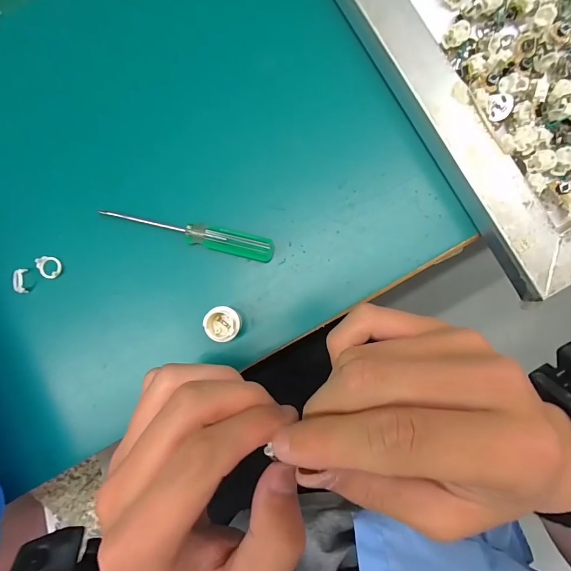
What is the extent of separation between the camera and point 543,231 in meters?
0.201

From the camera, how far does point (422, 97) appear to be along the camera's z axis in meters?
0.210

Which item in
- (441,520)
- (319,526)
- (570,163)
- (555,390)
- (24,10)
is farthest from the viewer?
(319,526)

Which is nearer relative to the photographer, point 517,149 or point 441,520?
point 441,520

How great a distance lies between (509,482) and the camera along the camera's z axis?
0.340 feet

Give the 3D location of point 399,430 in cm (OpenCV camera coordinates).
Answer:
(3.5, 4.4, 10.4)

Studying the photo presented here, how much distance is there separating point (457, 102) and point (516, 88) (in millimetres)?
40

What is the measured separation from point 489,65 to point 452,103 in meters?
0.038

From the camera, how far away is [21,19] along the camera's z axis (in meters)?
0.243

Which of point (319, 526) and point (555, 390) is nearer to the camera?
point (555, 390)

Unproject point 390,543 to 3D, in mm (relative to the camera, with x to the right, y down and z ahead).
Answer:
(81, 199, 262)

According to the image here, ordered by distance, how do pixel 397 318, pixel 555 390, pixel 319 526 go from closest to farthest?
pixel 397 318, pixel 555 390, pixel 319 526

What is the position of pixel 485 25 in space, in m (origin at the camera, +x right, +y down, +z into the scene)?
(0.134, -0.175, 0.228)

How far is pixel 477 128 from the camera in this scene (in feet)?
0.676

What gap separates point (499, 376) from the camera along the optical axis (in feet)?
0.384

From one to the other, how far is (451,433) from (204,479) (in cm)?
8.5

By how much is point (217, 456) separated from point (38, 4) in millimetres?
326

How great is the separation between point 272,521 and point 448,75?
25.5 centimetres

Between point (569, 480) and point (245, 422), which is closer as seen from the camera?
point (245, 422)

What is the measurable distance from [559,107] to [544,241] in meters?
0.083

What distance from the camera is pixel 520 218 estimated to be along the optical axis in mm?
203

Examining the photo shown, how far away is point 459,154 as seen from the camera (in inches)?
8.15

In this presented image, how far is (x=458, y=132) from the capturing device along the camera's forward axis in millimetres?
207
